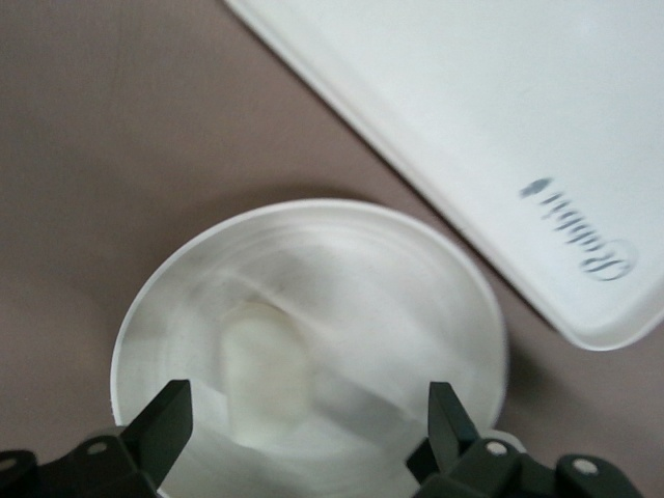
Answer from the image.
1. How far apart, point to point, are the surface at <237, 165> and the surface at <603, 395> in cm? Number only.
25.4
2. camera to the surface at <59, 190> distance pls
(Unit: cm) Number only.
17.8
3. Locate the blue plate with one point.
no blue plate visible
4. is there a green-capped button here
no
5. camera to the tray at <467, 104> distance pls
(Unit: cm) Number only.
18.5
